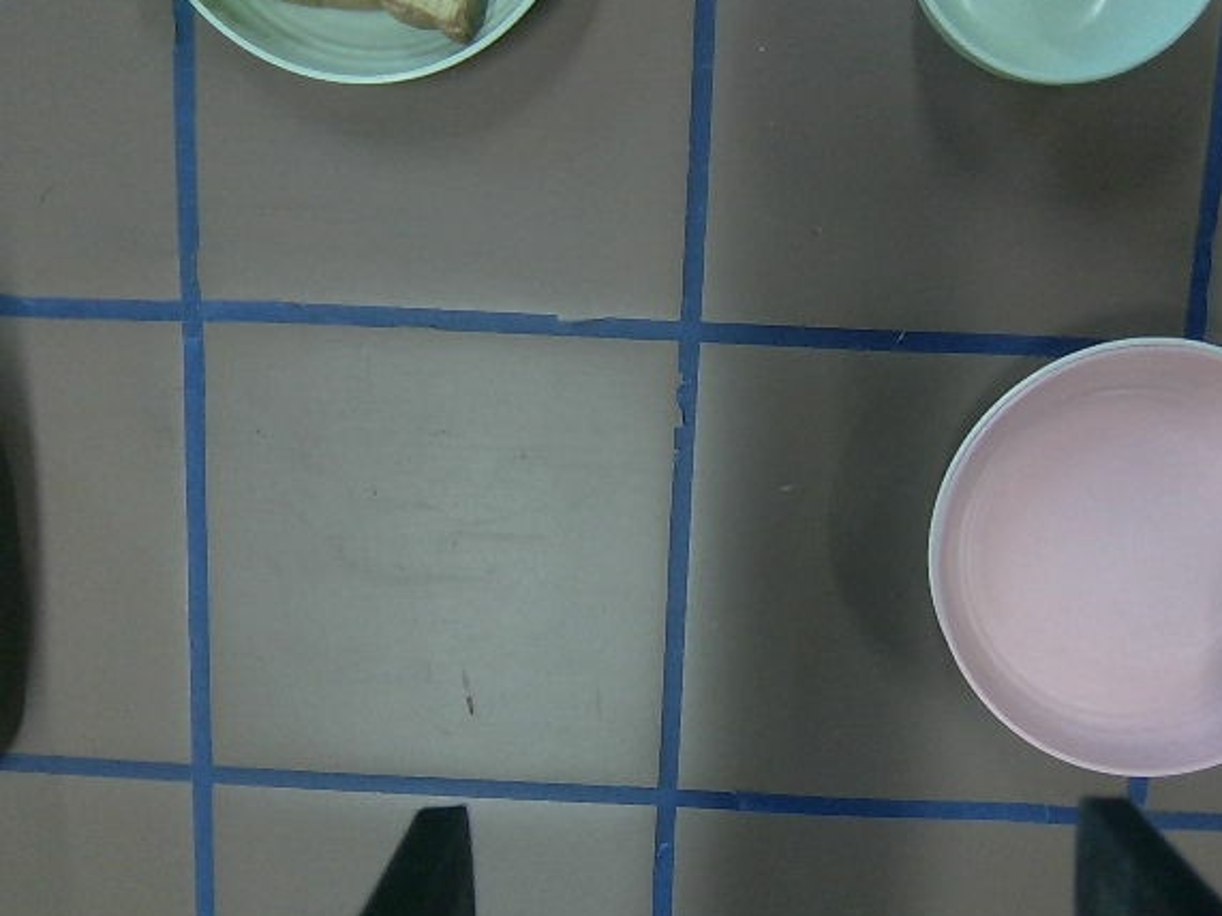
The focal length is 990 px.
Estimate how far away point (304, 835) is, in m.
0.523
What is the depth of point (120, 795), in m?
0.521
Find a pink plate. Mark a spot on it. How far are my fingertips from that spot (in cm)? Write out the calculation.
Where the fingertips would meet: pixel (767, 824), depth ≈ 16.0 cm
Pink plate: pixel (1124, 613), depth ≈ 49.1 cm
Ahead = object depth - fingertip depth = 49.1 - 16.0 = 33.1 cm
Right of the fingertips ≈ 20.2 cm
Down from the fingertips ≈ 1.4 cm
Straight-line distance = √(ahead² + right² + down²) = √(33.1² + 20.2² + 1.4²) = 38.8 cm
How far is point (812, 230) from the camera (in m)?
0.474
